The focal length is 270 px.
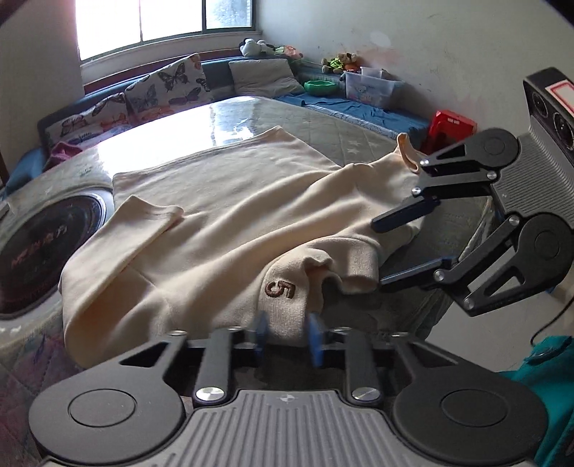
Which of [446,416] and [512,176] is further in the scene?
[512,176]

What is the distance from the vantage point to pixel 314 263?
0.569 feet

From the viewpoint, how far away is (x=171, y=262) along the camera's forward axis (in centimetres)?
21.3

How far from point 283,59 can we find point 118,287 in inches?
98.82

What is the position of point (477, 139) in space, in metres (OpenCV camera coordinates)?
(0.162, -0.097, 0.171)

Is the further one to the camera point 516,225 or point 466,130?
point 466,130

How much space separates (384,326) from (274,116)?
1.648 ft

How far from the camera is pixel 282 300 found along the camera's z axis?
165 millimetres

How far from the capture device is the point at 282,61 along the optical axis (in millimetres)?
1921

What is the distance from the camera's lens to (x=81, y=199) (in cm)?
30.6

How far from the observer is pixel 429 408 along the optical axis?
0.053 metres

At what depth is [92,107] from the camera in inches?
46.29

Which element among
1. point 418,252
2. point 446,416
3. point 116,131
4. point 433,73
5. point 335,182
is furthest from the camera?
point 433,73

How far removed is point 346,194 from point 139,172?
28.8 cm

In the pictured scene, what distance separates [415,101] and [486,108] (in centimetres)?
58.6

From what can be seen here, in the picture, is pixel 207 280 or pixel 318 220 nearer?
pixel 207 280

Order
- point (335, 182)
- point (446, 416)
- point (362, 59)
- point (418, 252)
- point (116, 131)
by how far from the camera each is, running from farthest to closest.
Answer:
1. point (362, 59)
2. point (116, 131)
3. point (335, 182)
4. point (418, 252)
5. point (446, 416)

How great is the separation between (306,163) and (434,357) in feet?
1.013

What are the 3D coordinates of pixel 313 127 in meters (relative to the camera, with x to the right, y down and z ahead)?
(0.047, -0.242, 0.473)

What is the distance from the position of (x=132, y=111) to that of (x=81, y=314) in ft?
5.896

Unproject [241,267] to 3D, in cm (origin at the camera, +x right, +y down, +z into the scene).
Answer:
(-3.3, 1.0, 18.3)

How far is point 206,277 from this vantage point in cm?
17.6

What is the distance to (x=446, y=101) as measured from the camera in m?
1.481
